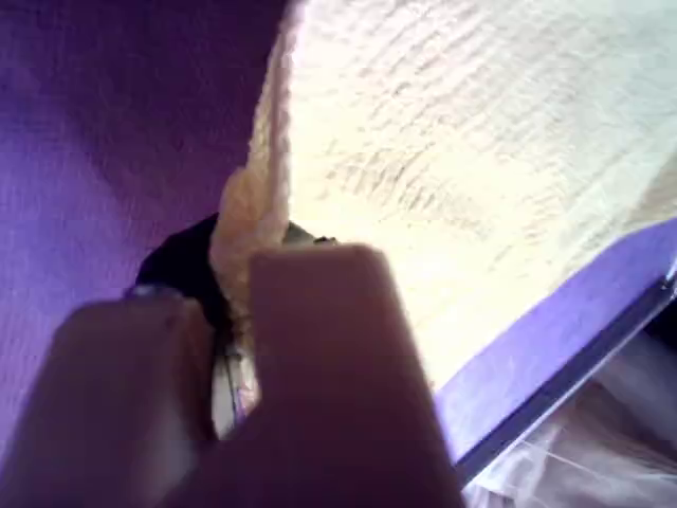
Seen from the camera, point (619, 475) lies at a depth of 777 mm.
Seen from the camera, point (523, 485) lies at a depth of 875 mm.
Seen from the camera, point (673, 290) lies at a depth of 616 mm.
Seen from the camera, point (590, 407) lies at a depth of 815 mm.
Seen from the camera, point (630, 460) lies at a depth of 756 mm.
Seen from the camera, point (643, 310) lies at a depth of 619 mm.
